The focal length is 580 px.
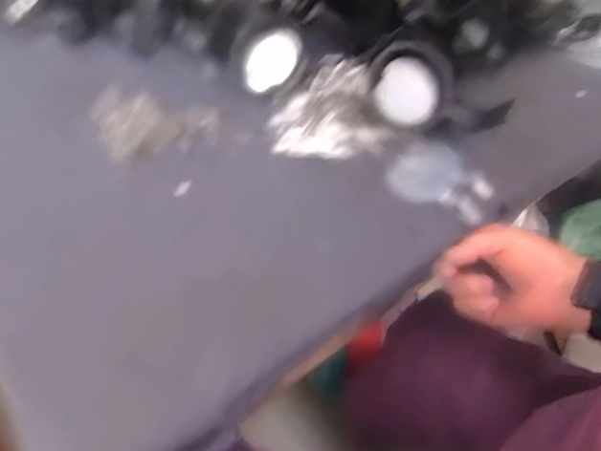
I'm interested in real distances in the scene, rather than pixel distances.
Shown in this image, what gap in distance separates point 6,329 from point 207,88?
282mm

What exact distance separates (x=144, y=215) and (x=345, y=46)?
252mm

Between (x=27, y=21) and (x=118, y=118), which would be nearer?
(x=118, y=118)

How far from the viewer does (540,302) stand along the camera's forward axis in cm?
43.7

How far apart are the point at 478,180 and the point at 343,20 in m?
0.198

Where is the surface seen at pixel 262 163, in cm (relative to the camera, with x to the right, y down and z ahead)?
(-3.1, -5.1, 47.9)

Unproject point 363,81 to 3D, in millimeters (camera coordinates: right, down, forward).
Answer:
(56, -129, 518)

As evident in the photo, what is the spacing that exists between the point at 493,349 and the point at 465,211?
0.119 metres

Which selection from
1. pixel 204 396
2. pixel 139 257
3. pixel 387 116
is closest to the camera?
pixel 204 396

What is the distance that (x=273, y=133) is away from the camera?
54.8 centimetres

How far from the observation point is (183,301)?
411 millimetres

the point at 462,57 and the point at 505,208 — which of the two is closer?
the point at 505,208

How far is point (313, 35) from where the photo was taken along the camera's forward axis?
1.778 ft

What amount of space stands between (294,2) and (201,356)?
34.6 cm

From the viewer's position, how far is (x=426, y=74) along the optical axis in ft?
1.634

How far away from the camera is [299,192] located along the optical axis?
472mm

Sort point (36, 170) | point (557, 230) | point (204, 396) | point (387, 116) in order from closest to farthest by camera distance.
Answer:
1. point (204, 396)
2. point (36, 170)
3. point (387, 116)
4. point (557, 230)

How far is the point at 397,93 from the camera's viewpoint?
1.689ft

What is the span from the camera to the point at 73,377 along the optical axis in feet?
1.250

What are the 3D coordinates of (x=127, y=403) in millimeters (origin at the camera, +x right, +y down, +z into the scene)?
(-112, 116, 375)

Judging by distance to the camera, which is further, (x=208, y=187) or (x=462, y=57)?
(x=462, y=57)

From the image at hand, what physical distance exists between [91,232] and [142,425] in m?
0.154

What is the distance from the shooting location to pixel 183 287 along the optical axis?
0.415 meters
